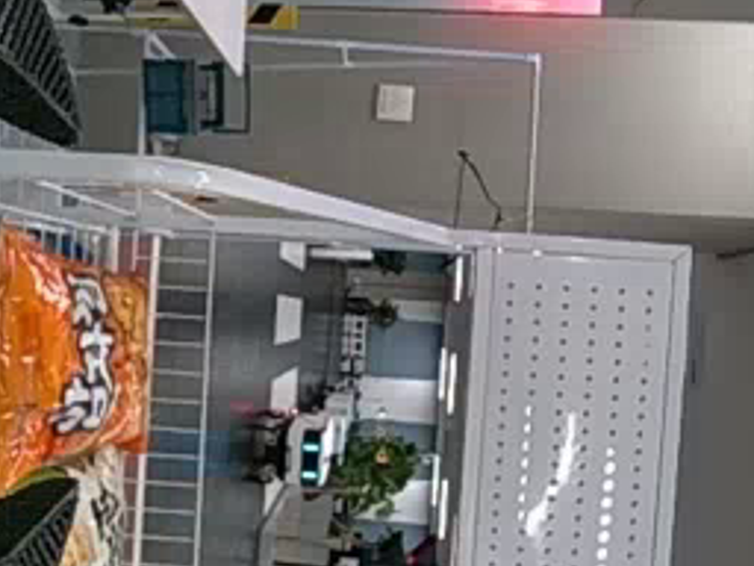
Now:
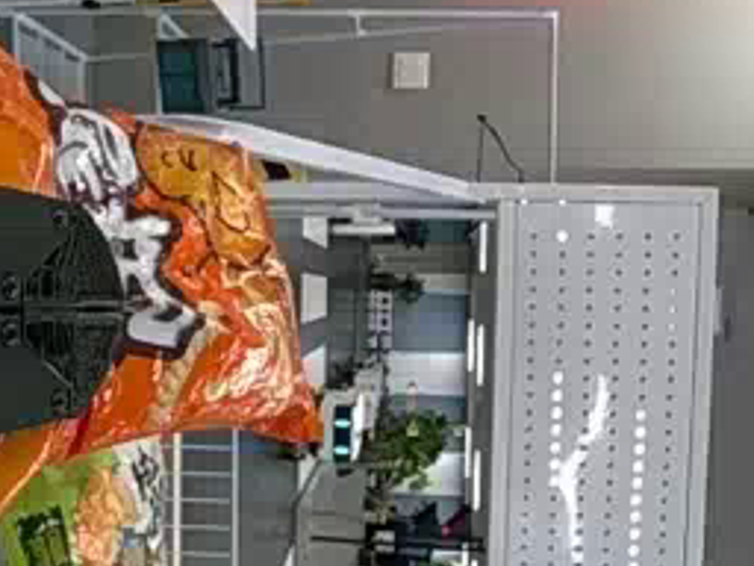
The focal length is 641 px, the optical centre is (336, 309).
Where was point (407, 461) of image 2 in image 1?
[375, 487]
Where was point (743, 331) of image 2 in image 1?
[709, 374]
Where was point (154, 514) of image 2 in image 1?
[112, 553]
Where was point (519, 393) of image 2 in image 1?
[490, 441]
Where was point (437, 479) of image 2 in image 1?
[403, 506]
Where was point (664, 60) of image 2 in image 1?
[640, 107]
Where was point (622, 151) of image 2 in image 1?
[598, 193]
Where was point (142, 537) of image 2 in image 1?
out of view
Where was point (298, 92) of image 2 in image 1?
[283, 118]
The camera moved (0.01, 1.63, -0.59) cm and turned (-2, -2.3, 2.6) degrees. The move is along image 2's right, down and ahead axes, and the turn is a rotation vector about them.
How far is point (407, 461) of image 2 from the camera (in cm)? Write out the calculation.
Same point in image 1: (375, 487)
Lens distortion: small
Without the rotation = (375, 487) rotated by (2, 2.3, -2.6) degrees = (408, 461)
Parallax in x = 408 − 407 = 1 px, too small to triangulate
Estimated depth ≈ 852.9 cm
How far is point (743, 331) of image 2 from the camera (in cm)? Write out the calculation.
Same point in image 1: (709, 374)
Lens distortion: small
Without the rotation = (709, 374) rotated by (2, 2.3, -2.6) degrees = (745, 335)
Parallax in y = 335 − 331 = 4 px, too small to triangulate
Estimated depth ≈ 285.5 cm
